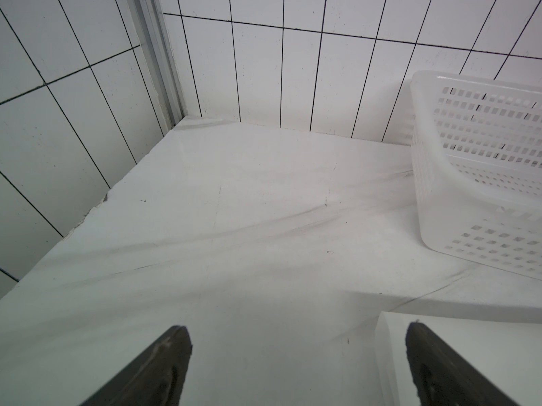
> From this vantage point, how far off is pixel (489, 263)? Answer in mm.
209 millimetres
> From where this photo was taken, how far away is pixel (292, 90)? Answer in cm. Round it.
38 centimetres
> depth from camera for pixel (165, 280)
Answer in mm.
208 millimetres
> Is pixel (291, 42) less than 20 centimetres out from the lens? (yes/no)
no
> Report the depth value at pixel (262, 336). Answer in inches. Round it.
7 inches
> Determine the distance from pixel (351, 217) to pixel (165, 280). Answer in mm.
200 millimetres
